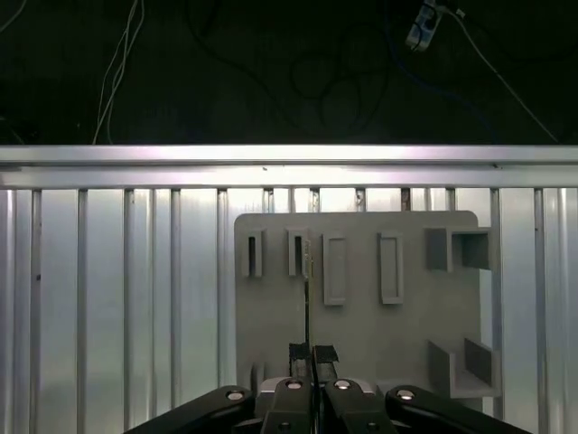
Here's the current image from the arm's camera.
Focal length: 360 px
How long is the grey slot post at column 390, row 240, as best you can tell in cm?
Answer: roughly 6 centimetres
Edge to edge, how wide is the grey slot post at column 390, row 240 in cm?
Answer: roughly 2 centimetres
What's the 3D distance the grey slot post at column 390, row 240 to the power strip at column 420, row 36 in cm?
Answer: roughly 111 centimetres
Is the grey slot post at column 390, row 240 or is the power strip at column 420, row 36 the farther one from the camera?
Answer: the power strip
